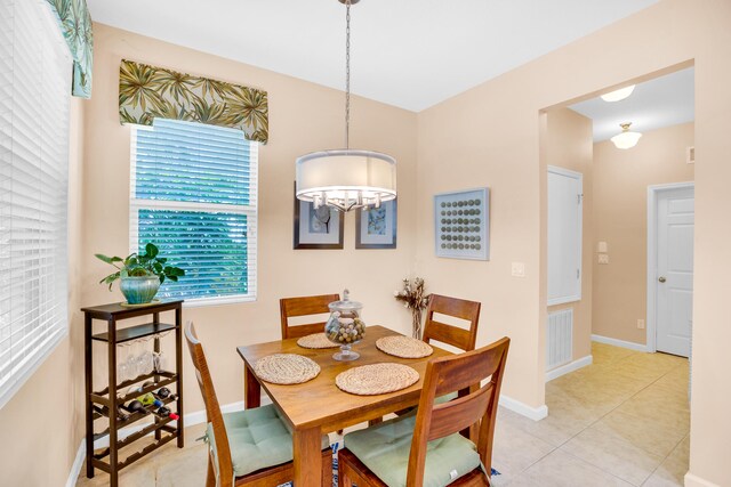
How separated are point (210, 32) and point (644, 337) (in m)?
5.59

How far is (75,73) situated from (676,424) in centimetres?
444

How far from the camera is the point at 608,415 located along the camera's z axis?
2.75m

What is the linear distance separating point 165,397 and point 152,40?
2.41m

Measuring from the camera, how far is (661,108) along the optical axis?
3.62 metres

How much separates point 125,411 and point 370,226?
2.35 m

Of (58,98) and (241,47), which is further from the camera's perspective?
(241,47)

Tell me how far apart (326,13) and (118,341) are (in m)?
2.30

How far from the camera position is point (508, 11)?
7.16 feet

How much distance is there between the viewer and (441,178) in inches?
140

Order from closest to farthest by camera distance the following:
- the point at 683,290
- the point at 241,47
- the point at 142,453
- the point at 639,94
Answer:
1. the point at 142,453
2. the point at 241,47
3. the point at 639,94
4. the point at 683,290

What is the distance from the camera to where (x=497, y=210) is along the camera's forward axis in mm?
3012

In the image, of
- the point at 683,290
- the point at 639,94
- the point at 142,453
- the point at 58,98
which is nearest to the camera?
the point at 58,98

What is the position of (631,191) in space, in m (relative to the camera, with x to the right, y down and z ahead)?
(3.40, -0.67, 4.52)

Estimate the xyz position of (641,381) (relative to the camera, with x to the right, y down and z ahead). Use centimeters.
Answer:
(268, 135, 343)

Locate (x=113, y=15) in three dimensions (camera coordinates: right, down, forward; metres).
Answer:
(-1.57, -1.42, 2.20)

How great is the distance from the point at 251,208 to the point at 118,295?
1.08m

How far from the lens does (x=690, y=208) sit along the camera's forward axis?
4.08m

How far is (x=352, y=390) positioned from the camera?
4.70 ft

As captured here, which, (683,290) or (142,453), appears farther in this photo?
(683,290)

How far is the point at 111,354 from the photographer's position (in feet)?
6.23

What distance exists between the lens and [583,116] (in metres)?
3.80
